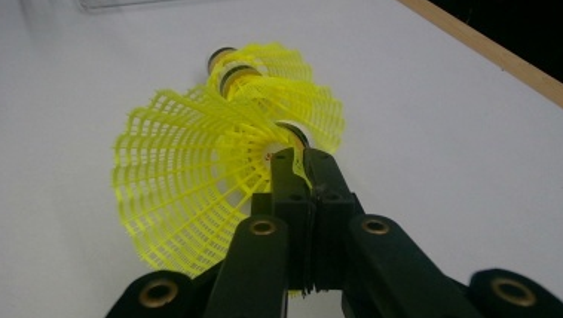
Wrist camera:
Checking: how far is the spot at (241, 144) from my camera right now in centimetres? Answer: 15.1
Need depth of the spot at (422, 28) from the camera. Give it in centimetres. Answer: 33.4
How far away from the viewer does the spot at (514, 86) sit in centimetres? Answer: 28.7
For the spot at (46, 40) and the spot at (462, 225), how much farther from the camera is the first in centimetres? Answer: 4.1
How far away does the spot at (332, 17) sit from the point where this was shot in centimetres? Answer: 31.7
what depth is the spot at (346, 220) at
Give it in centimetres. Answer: 7.9
